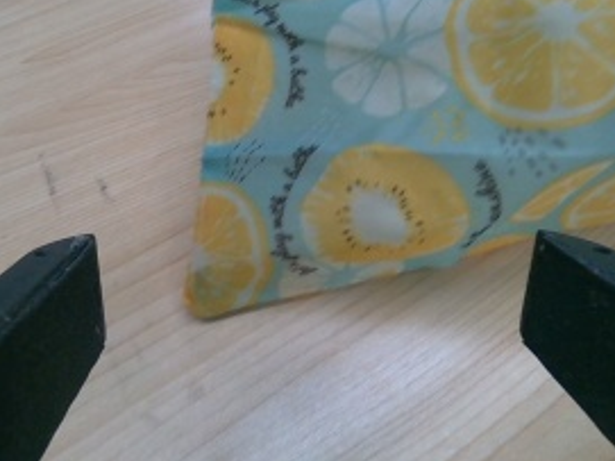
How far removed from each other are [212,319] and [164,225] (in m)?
0.05

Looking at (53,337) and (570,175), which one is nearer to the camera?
(53,337)

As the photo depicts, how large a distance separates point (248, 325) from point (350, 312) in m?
0.04

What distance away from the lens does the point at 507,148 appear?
164 mm

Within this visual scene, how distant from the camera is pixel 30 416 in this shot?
6.9cm

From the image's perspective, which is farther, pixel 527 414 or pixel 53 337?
pixel 527 414

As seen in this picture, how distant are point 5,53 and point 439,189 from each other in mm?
256

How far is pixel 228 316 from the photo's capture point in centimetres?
17.2

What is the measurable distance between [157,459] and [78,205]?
112 millimetres

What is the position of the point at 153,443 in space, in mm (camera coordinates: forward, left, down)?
(148, 48, 66)

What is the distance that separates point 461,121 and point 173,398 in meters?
0.13

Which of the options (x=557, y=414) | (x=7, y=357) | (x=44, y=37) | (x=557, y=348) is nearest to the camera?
(x=7, y=357)

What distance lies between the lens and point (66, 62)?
10.23 inches

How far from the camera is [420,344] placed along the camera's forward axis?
0.17 meters

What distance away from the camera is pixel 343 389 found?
15.7 centimetres

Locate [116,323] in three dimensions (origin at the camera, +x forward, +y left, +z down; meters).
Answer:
(0.171, 0.069, 0.033)

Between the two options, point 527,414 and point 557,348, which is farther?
point 527,414

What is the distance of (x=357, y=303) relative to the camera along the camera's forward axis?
0.17 meters

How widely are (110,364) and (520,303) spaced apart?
0.14 meters

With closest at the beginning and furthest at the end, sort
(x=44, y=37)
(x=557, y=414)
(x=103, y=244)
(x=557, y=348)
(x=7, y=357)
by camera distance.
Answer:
(x=7, y=357)
(x=557, y=348)
(x=557, y=414)
(x=103, y=244)
(x=44, y=37)

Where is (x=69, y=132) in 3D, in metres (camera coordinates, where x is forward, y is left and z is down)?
(0.228, 0.115, -0.047)

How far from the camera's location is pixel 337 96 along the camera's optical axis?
0.519 ft

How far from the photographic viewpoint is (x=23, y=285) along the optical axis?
0.236 feet
